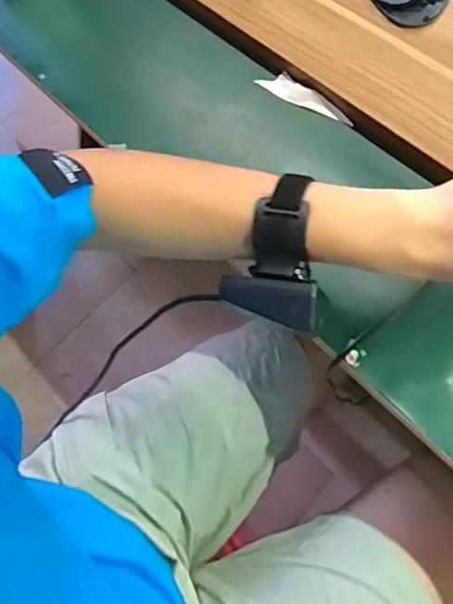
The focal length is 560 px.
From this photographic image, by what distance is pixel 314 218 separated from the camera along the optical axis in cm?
35.4

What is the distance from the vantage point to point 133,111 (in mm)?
555

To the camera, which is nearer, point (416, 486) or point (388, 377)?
point (388, 377)

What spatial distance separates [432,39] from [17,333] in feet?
3.55

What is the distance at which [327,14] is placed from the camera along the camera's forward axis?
1.743 feet

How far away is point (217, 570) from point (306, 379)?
201 millimetres

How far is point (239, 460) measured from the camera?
642 mm

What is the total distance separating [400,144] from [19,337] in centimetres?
103.6

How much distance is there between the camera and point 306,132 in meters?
0.52

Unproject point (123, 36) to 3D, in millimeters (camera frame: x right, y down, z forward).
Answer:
(-112, -291, 577)

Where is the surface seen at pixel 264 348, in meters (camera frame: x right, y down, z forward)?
(0.045, 0.042, 0.626)

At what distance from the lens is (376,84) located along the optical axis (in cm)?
50.2

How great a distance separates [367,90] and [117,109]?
0.836ft

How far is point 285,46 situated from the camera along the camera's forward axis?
1.766ft

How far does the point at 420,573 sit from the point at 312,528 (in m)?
0.11

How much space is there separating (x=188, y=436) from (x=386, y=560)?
0.689 feet

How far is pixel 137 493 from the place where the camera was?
58.7 centimetres

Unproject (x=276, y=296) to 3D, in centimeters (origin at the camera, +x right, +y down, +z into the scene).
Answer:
(3.4, -0.7, 37.2)

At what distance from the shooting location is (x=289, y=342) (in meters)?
0.62
